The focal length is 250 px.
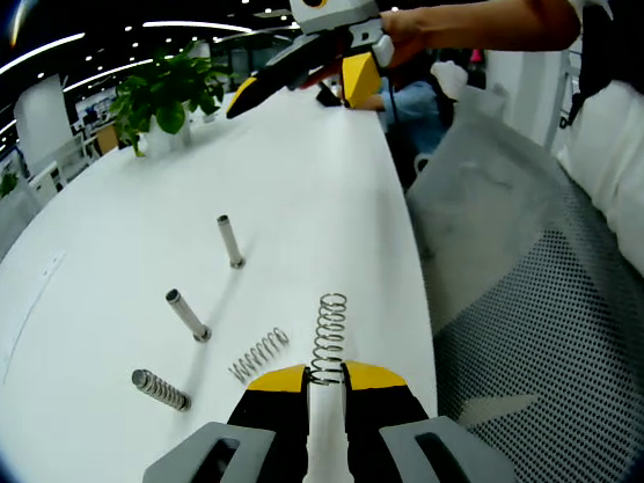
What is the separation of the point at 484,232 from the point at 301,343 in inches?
8.26

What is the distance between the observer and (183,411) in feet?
0.436

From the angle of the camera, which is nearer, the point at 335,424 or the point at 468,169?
the point at 335,424

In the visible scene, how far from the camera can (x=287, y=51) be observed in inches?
7.77

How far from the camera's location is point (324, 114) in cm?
75.5

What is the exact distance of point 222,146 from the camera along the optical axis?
54.0 cm

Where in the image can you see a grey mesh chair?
(542,317)

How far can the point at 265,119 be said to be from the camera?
72.2cm

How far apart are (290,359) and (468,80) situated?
110.98 inches

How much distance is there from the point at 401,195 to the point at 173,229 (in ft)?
1.099

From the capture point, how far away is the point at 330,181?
38.0 centimetres

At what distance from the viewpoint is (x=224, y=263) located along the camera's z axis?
0.251m

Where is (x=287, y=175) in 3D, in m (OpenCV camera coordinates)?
(-0.057, -0.111, 0.399)

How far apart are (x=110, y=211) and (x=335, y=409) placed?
515 mm

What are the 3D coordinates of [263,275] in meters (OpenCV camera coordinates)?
(-0.059, 0.033, 0.239)

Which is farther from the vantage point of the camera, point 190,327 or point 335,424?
point 190,327

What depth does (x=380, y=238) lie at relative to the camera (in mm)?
279

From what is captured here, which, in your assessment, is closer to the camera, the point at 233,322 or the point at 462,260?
the point at 233,322
